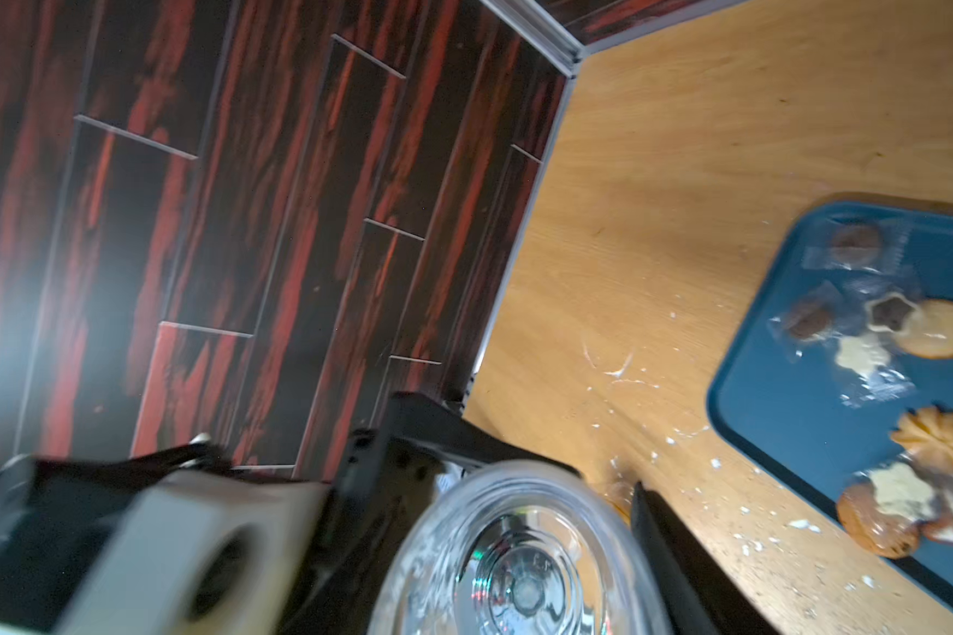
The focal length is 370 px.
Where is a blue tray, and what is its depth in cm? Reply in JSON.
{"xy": [778, 413], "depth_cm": 32.2}
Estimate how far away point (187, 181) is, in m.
0.505
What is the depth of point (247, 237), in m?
0.557
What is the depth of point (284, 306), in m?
0.609
